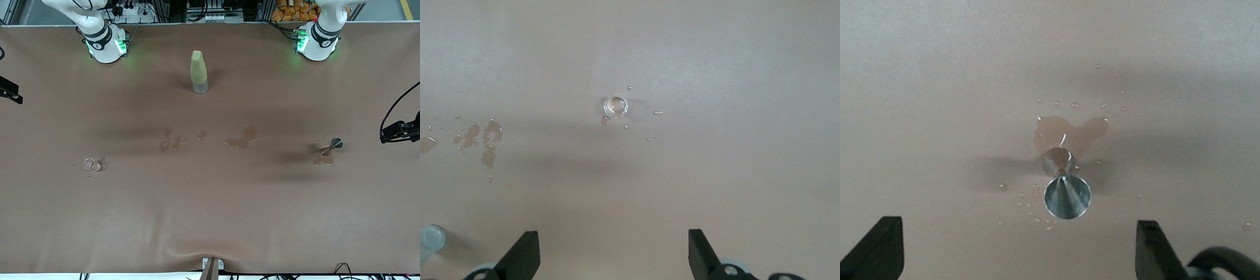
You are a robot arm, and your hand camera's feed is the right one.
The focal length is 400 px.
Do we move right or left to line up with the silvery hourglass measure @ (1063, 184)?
right
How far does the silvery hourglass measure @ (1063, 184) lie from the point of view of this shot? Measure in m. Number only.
0.41
